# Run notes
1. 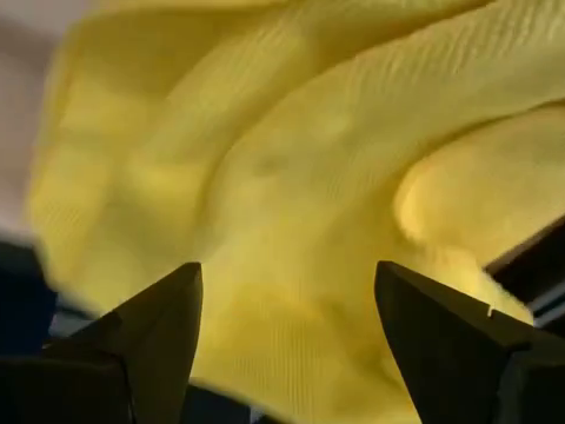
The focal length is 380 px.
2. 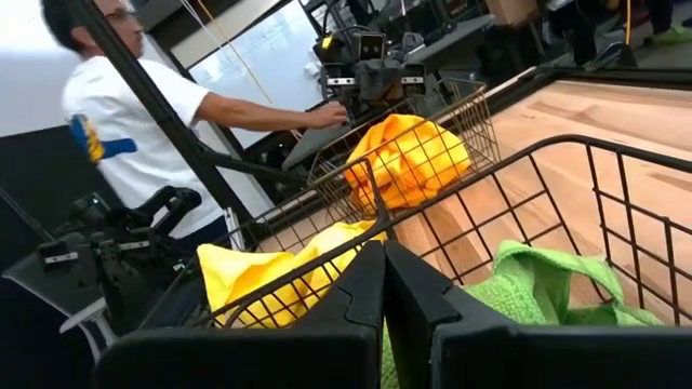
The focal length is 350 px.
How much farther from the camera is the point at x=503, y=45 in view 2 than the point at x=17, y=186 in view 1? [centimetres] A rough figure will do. 235 centimeters
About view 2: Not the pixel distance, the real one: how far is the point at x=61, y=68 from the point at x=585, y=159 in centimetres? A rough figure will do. about 360 centimeters
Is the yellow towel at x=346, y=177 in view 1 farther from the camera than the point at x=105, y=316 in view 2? no
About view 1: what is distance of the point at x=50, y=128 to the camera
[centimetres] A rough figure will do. about 13 centimeters
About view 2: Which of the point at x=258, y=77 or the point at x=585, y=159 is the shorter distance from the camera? the point at x=585, y=159
